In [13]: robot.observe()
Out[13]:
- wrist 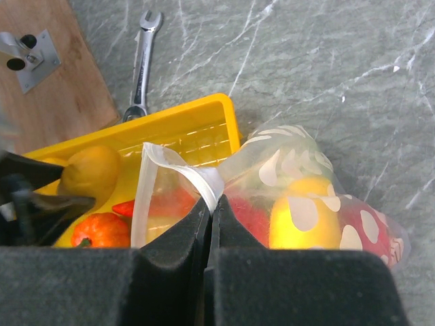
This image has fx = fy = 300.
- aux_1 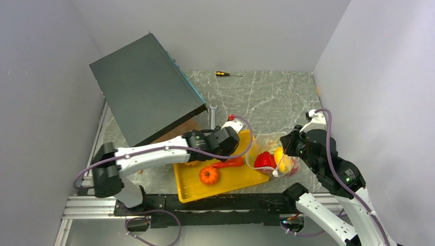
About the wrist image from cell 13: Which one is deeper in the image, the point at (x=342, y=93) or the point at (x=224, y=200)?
the point at (x=342, y=93)
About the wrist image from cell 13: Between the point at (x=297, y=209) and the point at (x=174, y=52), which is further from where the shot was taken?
the point at (x=174, y=52)
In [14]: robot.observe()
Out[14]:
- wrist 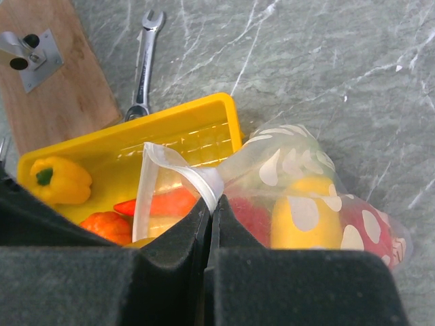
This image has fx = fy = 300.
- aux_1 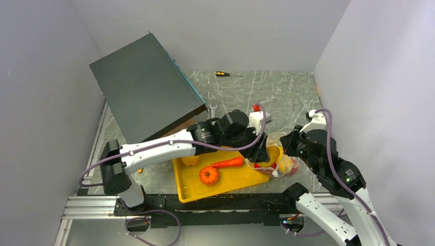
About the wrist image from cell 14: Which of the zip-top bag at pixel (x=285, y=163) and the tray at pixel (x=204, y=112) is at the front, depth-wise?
the zip-top bag
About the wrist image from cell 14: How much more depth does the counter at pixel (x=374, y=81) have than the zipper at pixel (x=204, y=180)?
0.228 m
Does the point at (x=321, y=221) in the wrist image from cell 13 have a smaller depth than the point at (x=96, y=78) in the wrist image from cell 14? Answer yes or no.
yes
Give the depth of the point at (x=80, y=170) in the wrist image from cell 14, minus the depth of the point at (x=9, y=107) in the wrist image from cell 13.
-0.120 m
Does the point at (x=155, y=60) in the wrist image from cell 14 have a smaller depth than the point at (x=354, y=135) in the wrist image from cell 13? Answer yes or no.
no
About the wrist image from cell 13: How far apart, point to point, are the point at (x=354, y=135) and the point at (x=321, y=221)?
0.180 m
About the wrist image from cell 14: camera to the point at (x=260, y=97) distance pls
0.426 m
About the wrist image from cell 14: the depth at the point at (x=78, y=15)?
0.584 m
